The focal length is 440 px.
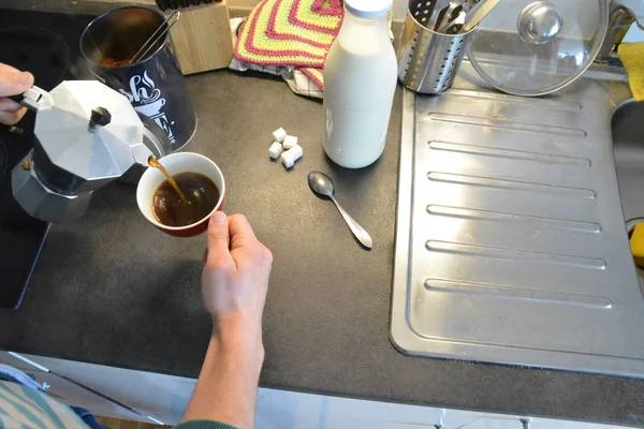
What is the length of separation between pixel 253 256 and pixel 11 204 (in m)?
0.41

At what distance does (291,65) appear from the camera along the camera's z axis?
78 cm

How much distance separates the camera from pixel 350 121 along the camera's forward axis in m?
0.62

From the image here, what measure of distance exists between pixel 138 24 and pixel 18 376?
50cm

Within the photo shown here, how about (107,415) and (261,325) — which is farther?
(107,415)

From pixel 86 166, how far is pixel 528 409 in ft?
2.06

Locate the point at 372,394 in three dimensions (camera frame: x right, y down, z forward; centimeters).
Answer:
(7, 23, 57)

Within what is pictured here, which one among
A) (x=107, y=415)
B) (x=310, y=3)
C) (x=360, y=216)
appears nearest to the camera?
(x=360, y=216)

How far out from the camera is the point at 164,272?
640 mm

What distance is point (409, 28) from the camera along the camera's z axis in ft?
2.27

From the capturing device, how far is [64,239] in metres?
0.66

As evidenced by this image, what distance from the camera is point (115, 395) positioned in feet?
2.58

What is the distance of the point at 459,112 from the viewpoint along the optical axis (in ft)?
2.57

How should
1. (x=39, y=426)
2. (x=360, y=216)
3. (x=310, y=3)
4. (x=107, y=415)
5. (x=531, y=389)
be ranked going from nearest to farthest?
1. (x=39, y=426)
2. (x=531, y=389)
3. (x=360, y=216)
4. (x=310, y=3)
5. (x=107, y=415)

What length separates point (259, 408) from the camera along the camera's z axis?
74 centimetres

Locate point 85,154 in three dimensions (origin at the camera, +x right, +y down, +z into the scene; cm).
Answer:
(-28, -7, 52)

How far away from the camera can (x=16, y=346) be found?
59 centimetres

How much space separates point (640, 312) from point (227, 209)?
0.62m

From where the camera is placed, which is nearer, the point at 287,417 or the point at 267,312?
the point at 267,312

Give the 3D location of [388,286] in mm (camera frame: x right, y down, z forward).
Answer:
(95, 104, 633)

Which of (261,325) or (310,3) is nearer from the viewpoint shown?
(261,325)

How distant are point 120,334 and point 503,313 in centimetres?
53

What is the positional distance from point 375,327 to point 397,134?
336 millimetres
